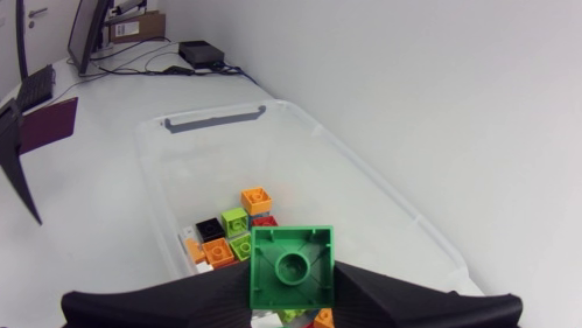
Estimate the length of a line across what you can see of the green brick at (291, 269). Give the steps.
Physical size ≈ 3.1 cm
Opposite edges: (291, 227), (291, 308)
Size in pixels = 308 − 227 = 81 px
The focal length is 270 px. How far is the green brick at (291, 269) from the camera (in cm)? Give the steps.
Depth = focal length × physical size / size in pixels = 270 × 3.1 / 81 = 10.3 cm
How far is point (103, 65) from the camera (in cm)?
75.8
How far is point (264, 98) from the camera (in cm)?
72.5
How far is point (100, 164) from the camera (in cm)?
40.0
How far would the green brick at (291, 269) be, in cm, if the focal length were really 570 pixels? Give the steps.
Depth = focal length × physical size / size in pixels = 570 × 3.1 / 81 = 21.8 cm
